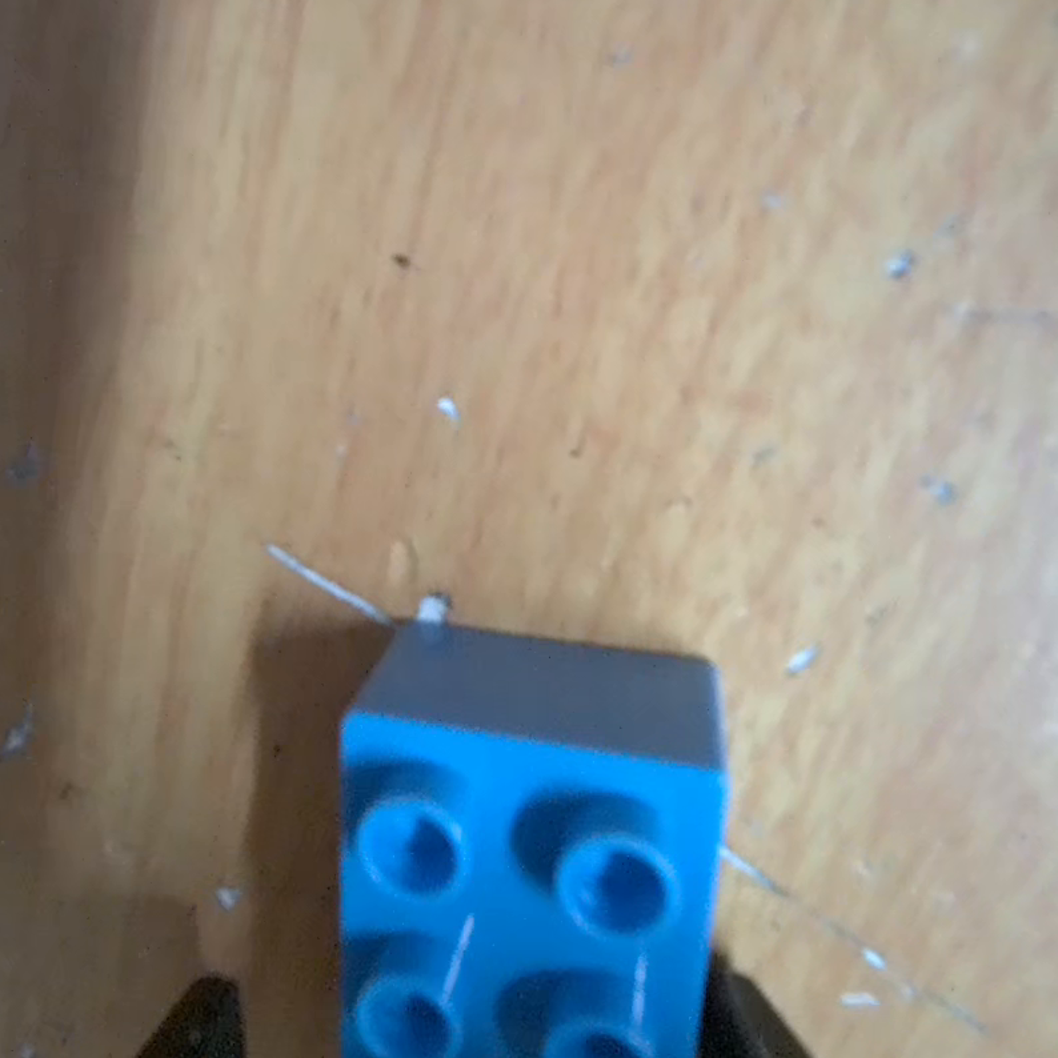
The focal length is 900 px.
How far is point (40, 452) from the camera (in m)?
0.095
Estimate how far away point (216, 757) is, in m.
0.100
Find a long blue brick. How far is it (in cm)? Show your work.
Pixel: (525, 948)
Edges: (342, 959), (708, 963)
Span in the image = sqrt((708 - 342)^2 + (963 - 959)^2) = 366 px
Actual span ≈ 3.1 cm
Depth = focal length * actual span / span in the image = 900 * 3.1 / 366 = 7.6 cm
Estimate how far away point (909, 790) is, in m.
0.086
